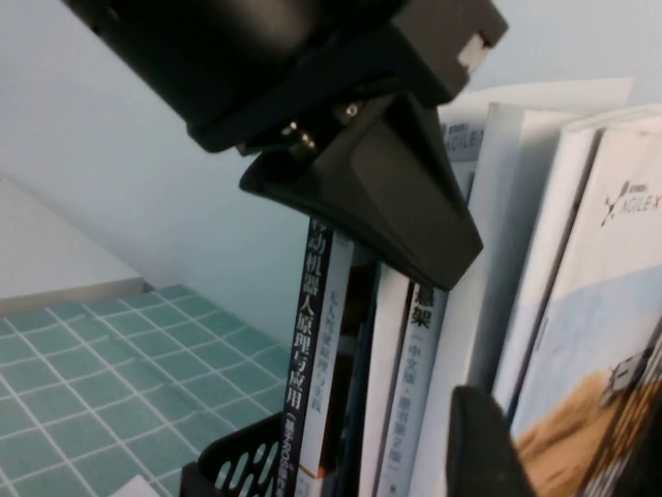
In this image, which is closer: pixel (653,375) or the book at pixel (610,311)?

The book at pixel (610,311).

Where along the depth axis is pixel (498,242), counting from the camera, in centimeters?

20.6 cm.

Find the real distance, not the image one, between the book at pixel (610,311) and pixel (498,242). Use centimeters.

7.1 cm.

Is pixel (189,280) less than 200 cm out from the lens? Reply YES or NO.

YES.

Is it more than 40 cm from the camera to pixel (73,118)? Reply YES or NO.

YES.

